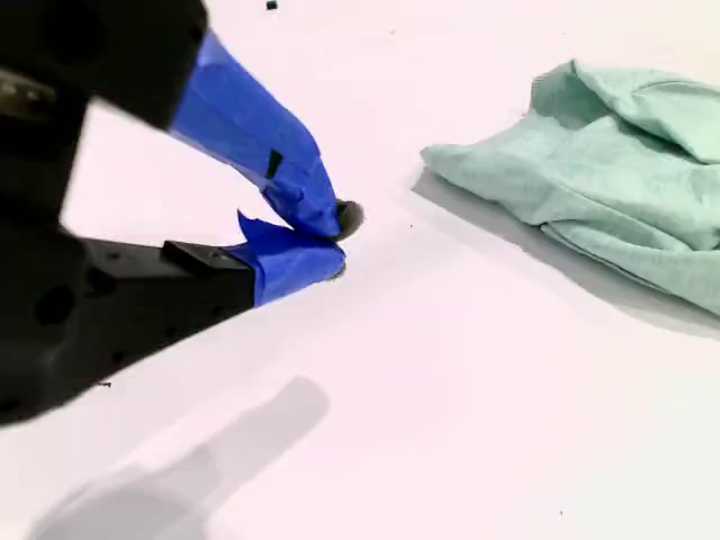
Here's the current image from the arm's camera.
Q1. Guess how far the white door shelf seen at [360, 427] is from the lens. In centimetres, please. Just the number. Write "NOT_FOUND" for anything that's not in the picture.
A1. NOT_FOUND

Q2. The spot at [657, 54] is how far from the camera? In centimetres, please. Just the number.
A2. 26.8

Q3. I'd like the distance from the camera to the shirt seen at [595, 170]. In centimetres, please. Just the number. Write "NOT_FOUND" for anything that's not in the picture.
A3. 16.6

